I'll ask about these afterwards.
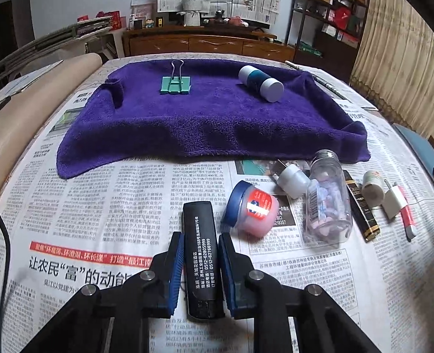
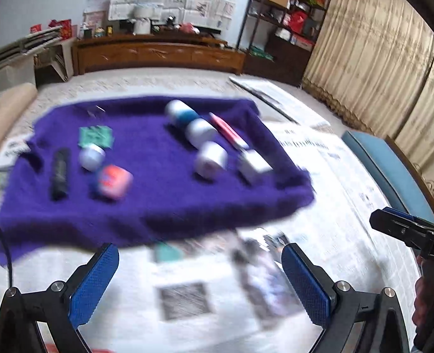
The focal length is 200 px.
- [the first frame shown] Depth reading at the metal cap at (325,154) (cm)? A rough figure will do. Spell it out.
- sixteen centimetres
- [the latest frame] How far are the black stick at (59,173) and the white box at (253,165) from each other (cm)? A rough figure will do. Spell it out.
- twenty-two centimetres
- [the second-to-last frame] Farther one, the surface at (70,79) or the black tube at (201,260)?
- the surface at (70,79)
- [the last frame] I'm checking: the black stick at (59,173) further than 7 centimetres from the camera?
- yes
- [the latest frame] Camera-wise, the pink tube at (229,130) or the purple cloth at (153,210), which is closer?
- the purple cloth
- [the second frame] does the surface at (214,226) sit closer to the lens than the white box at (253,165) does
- yes
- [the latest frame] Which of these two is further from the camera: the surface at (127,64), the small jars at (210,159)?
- the surface at (127,64)
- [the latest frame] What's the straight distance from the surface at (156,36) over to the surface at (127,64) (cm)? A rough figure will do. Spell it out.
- forty-one centimetres
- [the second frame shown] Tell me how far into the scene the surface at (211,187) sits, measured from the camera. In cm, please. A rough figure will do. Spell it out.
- twenty-two centimetres
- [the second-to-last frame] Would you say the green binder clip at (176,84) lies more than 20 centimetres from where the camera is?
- yes
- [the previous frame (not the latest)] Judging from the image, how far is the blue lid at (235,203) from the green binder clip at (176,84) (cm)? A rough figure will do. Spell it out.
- twenty-one centimetres
